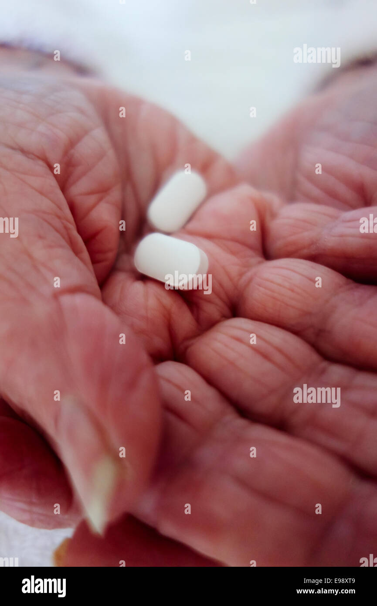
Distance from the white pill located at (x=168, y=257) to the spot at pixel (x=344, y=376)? Around 1.8 inches
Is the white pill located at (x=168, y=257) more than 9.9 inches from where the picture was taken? No
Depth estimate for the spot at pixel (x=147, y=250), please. Around 5.3 inches
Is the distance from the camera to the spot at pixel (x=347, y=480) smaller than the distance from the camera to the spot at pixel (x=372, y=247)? Yes
